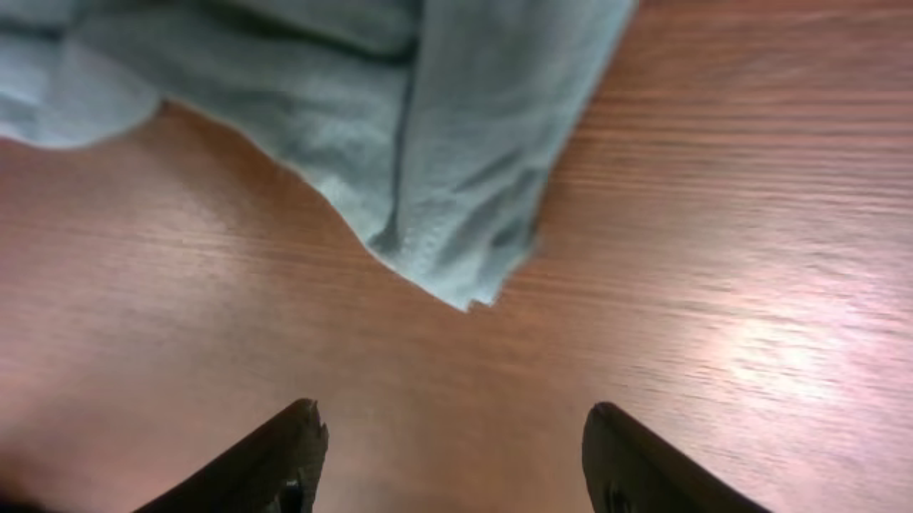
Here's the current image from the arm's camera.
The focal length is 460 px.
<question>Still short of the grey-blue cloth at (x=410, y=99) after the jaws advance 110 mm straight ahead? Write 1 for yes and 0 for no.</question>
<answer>0</answer>
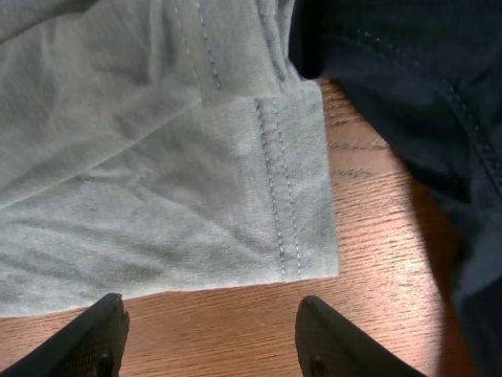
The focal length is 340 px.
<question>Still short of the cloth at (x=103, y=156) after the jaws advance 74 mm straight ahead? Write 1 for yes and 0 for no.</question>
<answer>0</answer>
